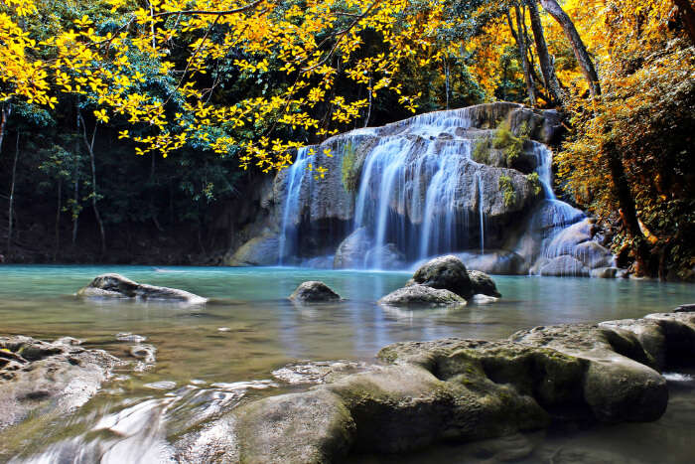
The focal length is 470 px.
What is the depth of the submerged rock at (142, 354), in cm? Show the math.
Edge pixels: (129, 352), (156, 352)
Real span ≈ 17.7 cm
Apparent span = 156 - 129 = 27 px
Depth = focal length * real span / apparent span = 470 * 17.7 / 27 = 308.1 cm
